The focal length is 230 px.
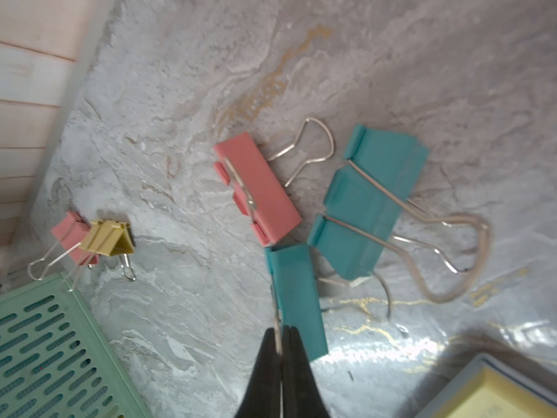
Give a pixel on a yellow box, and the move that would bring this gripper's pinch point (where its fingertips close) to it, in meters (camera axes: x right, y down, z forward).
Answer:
(497, 394), offset (0.077, 0.013, -0.012)

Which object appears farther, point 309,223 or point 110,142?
point 110,142

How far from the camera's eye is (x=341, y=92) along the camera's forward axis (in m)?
0.096

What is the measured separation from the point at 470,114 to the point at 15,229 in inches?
23.30

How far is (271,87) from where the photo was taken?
11.0cm

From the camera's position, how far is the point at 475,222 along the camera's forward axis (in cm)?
8.5

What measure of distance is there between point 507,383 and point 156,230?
209 mm

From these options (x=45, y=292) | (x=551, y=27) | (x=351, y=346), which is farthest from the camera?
(x=45, y=292)

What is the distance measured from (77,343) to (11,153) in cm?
22.2

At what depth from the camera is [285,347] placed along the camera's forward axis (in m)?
0.080

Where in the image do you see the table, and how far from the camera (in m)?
[433, 72], 0.080 m

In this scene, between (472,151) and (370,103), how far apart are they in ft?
0.129

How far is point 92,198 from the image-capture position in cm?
22.2

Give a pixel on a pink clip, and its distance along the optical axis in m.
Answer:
[258, 188], 0.112 m

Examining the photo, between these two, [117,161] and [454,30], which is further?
[117,161]

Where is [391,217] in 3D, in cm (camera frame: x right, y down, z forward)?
(4.5, 0.3, 9.1)

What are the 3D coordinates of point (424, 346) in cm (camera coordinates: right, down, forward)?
(6.7, 5.9, 10.7)

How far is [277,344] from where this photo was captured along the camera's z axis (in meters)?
0.082

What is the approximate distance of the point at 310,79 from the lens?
3.96 inches

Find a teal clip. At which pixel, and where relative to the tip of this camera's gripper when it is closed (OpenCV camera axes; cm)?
[299,300], offset (0.7, -0.9, 1.6)

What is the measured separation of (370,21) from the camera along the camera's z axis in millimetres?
85
